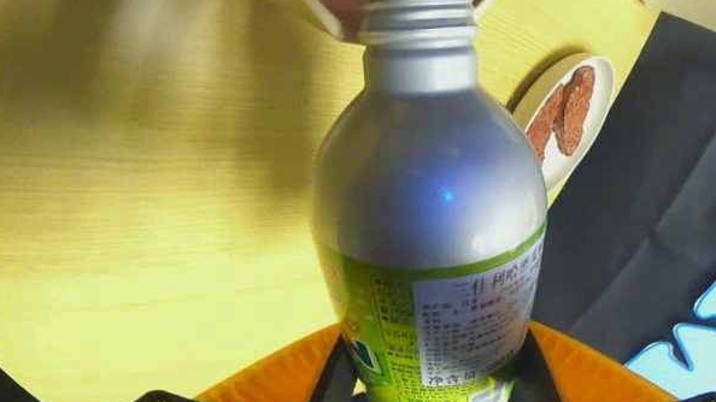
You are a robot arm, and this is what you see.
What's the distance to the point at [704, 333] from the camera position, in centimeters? 42.8 centimeters
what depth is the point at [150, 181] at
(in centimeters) 22.8 centimeters
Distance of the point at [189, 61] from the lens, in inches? 7.7 inches
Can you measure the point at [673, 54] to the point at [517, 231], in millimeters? 649 millimeters
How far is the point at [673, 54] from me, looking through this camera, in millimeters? 442 millimeters
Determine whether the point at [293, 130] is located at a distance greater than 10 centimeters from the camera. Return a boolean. true
